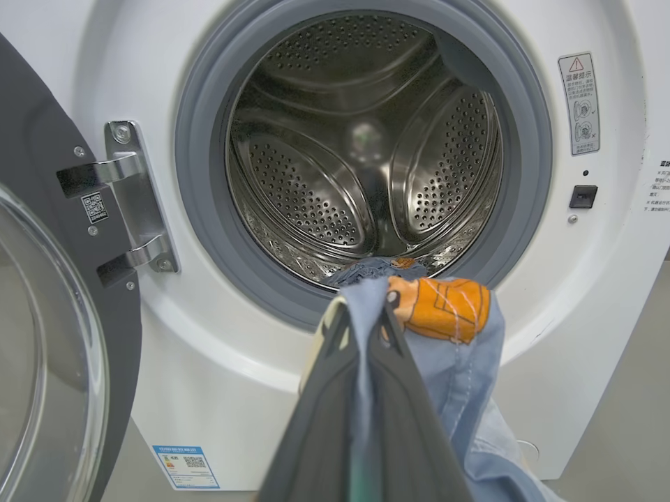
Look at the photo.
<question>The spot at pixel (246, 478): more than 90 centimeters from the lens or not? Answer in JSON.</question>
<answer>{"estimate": false}</answer>
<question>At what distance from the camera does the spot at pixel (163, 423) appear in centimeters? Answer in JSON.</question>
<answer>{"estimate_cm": 42.2}</answer>
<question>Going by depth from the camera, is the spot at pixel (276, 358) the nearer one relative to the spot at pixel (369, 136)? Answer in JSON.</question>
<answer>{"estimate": true}</answer>
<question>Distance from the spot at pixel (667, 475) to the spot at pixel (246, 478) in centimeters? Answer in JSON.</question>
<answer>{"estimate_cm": 63.3}</answer>
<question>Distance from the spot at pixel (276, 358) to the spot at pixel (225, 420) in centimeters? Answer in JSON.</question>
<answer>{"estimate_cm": 10.2}</answer>
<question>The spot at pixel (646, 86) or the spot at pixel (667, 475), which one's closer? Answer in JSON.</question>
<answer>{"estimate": "spot at pixel (646, 86)"}</answer>
